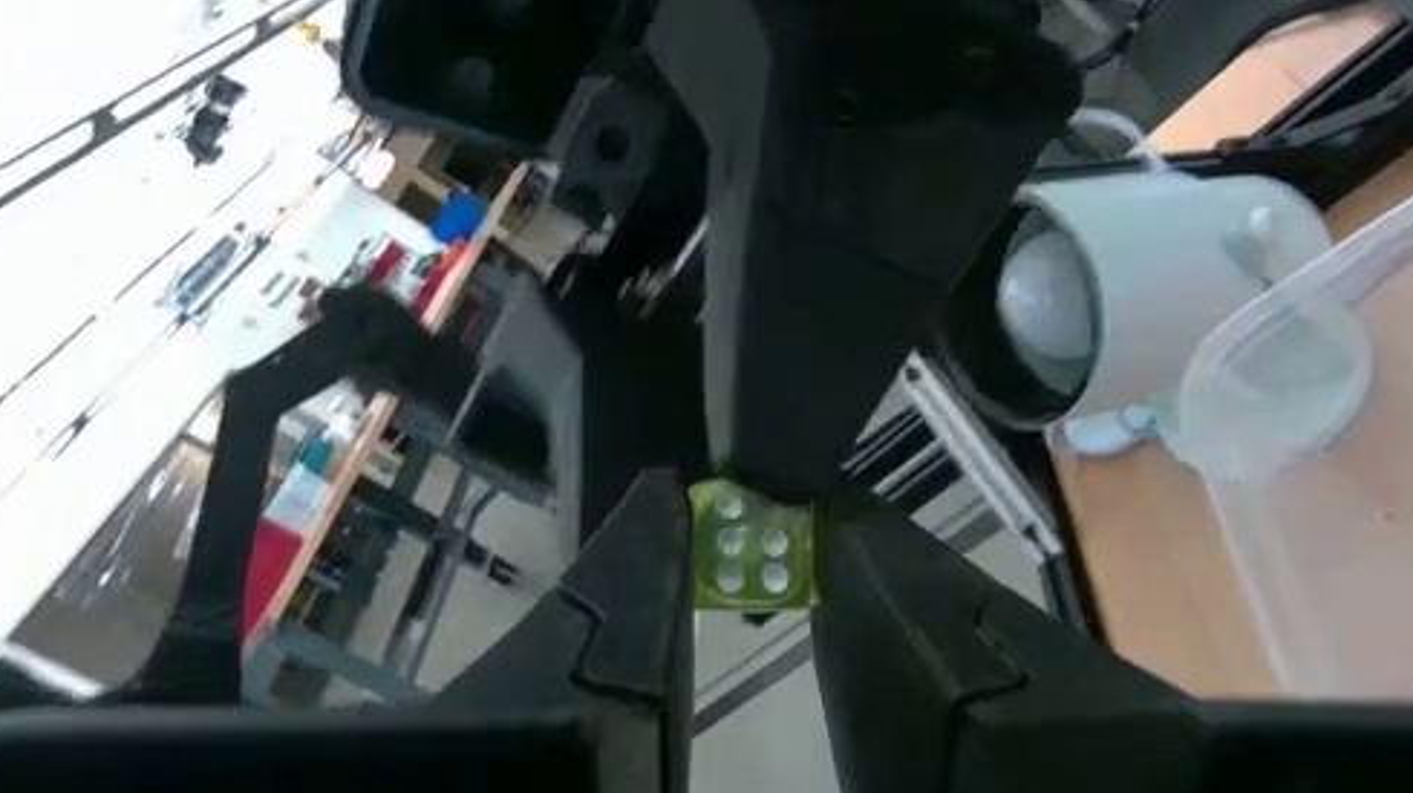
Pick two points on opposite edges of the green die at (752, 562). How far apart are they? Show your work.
Real span: about 1.3 cm
Endpoints: (752, 491), (752, 612)
Span in pixels = 612 - 491 = 121 px
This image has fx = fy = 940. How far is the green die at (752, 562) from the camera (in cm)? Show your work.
Depth = focal length * real span / span in pixels = 940 * 1.3 / 121 = 10.1 cm
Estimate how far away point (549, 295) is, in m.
0.192
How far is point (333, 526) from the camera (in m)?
3.837
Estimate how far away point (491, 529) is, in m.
4.190
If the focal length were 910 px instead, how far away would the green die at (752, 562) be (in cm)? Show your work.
Depth = focal length * real span / span in pixels = 910 * 1.3 / 121 = 9.8 cm
